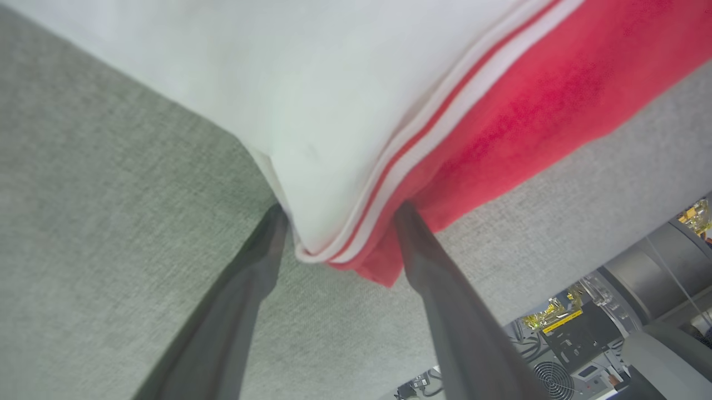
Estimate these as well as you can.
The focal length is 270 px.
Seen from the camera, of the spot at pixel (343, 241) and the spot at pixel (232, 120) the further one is the spot at pixel (343, 241).
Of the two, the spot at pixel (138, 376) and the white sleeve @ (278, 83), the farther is the spot at pixel (138, 376).
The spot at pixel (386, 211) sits 98 millimeters from the camera.
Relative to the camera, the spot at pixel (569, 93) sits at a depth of 87 millimeters.
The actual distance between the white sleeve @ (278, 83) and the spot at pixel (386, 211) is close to 54 millimeters.
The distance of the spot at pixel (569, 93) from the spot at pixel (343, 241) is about 90 millimeters.
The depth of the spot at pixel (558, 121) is 92 millimeters.
